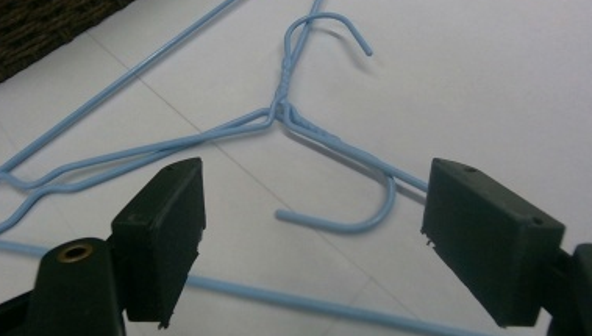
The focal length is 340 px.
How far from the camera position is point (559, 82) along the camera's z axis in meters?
0.215

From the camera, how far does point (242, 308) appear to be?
160 millimetres

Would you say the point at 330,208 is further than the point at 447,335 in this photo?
Yes

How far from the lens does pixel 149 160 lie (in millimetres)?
205

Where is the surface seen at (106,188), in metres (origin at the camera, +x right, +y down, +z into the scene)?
(-0.113, 0.012, 0.198)

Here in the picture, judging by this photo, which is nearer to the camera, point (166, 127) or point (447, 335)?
point (447, 335)

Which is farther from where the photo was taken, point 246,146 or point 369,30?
point 369,30

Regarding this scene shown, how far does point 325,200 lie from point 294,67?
0.103 metres

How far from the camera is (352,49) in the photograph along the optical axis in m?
0.243

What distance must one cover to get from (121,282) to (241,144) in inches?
5.66

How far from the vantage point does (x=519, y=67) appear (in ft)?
0.731

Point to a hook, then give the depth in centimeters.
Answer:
(386, 207), 18.0 centimeters

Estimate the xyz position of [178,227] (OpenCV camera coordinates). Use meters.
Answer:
(-0.028, 0.014, 0.080)

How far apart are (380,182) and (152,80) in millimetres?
174

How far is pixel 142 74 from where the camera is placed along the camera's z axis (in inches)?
9.63

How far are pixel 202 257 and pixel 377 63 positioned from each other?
0.168m

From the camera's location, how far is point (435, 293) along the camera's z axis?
15.9 cm

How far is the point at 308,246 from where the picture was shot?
17.3cm
